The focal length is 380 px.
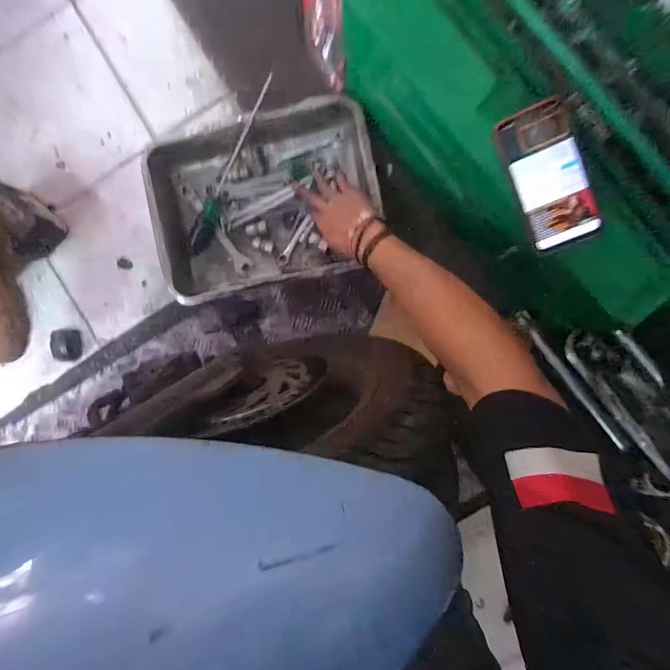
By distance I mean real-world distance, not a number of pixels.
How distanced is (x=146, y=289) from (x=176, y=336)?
10.9 cm

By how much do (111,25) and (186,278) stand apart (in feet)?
1.562

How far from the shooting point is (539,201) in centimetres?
46.0

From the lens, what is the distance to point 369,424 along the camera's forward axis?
33.0 centimetres

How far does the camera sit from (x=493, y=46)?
0.455 m

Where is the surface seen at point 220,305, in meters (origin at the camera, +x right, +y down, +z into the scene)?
(-0.213, -0.055, 0.712)

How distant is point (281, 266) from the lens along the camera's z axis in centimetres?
70.0

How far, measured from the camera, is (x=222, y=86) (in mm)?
697

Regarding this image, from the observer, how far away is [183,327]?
0.717 meters

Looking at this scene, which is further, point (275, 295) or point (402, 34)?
point (275, 295)

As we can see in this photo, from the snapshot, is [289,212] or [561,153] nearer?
[561,153]

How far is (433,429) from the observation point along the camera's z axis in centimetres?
32.9

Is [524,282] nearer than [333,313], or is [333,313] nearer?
[524,282]

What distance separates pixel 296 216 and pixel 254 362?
33.4 cm

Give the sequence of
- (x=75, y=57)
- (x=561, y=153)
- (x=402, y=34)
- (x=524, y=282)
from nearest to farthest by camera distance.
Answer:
(x=561, y=153) < (x=402, y=34) < (x=524, y=282) < (x=75, y=57)

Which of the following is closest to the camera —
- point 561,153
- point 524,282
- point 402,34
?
point 561,153

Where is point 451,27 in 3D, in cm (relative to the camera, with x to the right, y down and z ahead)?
(14.5, -38.1, 47.4)

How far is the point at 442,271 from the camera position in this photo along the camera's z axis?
0.412m

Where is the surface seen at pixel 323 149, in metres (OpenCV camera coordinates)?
(-0.020, -0.326, 0.673)

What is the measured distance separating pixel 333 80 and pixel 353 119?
75mm

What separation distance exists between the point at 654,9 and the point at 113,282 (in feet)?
3.106

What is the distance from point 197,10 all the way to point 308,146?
0.321 m

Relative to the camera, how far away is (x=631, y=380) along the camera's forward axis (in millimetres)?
662
